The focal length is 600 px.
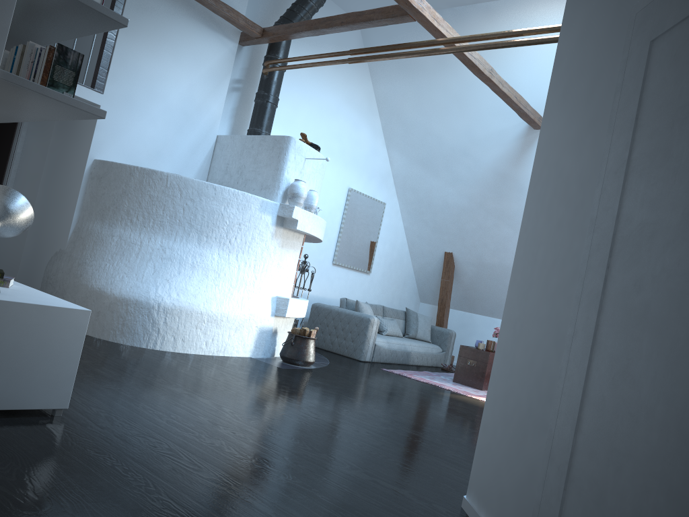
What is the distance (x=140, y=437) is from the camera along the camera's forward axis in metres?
2.72

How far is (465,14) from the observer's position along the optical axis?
7733mm

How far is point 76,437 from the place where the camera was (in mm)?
2531

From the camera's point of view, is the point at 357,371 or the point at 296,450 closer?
the point at 296,450

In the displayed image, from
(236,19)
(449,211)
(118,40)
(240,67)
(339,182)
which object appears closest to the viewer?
(118,40)

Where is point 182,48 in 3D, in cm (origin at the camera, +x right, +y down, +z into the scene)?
(-175, -227, 643)

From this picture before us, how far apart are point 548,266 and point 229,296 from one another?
3.84 m

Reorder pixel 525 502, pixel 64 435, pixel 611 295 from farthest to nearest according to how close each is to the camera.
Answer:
pixel 64 435 > pixel 525 502 > pixel 611 295

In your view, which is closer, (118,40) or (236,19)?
(118,40)

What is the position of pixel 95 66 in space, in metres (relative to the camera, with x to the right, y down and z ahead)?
(-2.43, -1.88, 5.83)

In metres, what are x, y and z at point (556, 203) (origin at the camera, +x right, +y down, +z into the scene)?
(0.87, -0.23, 2.46)

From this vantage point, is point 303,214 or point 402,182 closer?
point 303,214

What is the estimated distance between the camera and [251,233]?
19.5 feet

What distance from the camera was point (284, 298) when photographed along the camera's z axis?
627cm

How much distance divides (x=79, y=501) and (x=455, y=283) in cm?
884

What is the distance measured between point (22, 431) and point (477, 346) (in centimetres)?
626

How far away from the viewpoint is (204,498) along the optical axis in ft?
7.16

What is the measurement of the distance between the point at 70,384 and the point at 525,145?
6.89m

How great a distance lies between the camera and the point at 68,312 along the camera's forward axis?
2.73m

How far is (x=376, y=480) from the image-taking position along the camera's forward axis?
2853 mm

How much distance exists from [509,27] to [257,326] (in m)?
4.85

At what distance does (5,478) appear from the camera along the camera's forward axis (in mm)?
1984

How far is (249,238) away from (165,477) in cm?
380
